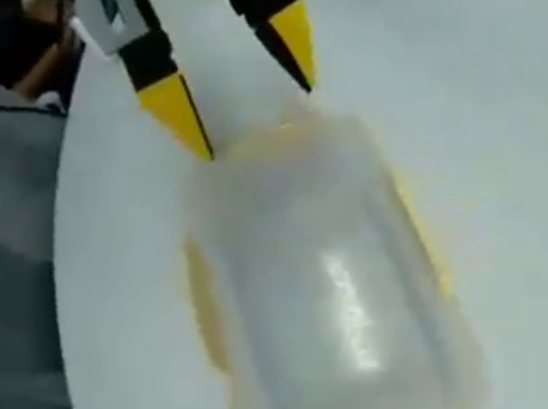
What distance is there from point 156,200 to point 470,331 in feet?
0.855

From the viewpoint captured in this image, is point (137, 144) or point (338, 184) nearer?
point (338, 184)

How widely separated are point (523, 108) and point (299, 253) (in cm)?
23.4

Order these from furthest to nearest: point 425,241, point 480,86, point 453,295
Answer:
point 480,86 → point 425,241 → point 453,295

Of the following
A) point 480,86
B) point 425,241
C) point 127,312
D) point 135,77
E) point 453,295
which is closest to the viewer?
point 135,77

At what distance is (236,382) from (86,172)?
270 mm

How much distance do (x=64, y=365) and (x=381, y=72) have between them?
1.257 ft

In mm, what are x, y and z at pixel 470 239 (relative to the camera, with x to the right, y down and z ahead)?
(130, 21, 215)

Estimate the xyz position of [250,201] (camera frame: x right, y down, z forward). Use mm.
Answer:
(-18, -2, 273)

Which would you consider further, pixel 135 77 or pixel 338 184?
pixel 338 184

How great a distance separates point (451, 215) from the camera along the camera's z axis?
0.227m

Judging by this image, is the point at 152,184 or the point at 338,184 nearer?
the point at 338,184

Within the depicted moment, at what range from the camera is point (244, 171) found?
28.8cm

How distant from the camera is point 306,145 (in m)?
0.286

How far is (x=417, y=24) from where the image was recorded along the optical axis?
0.345 meters

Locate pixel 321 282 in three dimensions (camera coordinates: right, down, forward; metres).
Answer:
(0.030, 0.050, 0.228)

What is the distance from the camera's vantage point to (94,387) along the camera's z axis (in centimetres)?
23.4

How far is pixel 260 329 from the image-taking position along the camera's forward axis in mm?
223

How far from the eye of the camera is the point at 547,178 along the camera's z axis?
0.220 m

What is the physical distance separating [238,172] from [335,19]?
0.741ft

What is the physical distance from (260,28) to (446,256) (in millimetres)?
178

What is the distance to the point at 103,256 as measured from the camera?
28.9 centimetres

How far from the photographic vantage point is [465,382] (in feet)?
0.563
